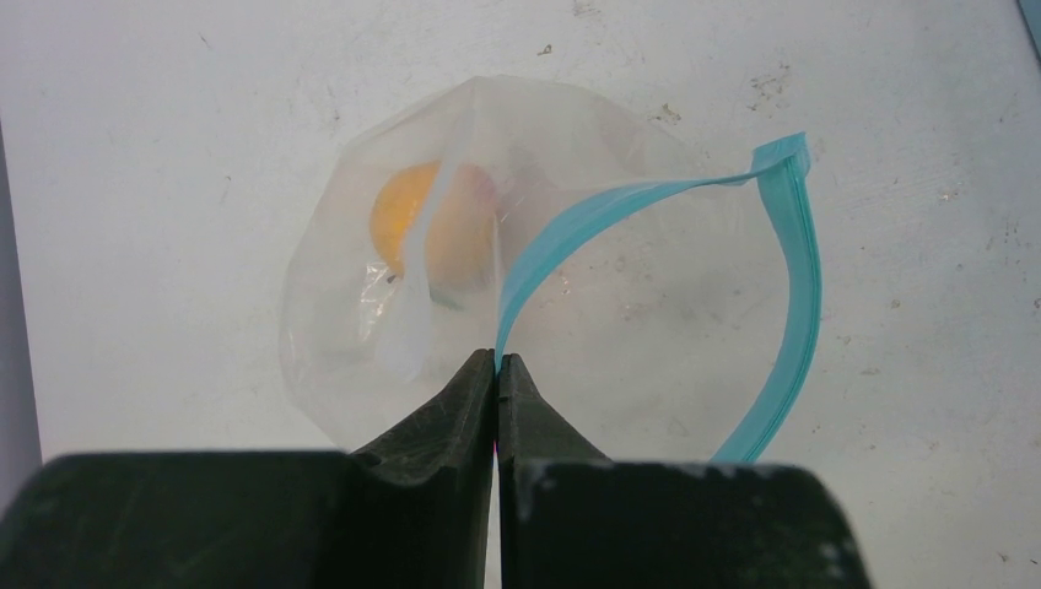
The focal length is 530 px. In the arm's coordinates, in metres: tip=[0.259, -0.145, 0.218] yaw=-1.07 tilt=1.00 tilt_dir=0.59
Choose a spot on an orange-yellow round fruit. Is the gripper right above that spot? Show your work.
Orange-yellow round fruit: at (460, 233)
Spot straight below the gripper: (553, 361)
Error right in the image ≈ -0.060 m
Error up in the image ≈ 0.083 m
Image right, in the arm's axes = (cos(yaw), sin(yaw)) = (cos(-1.07), sin(-1.07)) = (0.480, -0.877)
Image up, in the arm's axes = (-sin(yaw), cos(yaw)) = (0.877, 0.480)
Move = error right × image right + error up × image up = -0.060 × (0.480, -0.877) + 0.083 × (0.877, 0.480) = (0.044, 0.092) m
New position = tip + move = (0.259, -0.145) + (0.044, 0.092) = (0.303, -0.053) m
Distance to move = √(0.044² + 0.092²) = 0.102 m
Lined up (within 0.02 m)? 0.102 ≥ 0.02, so no
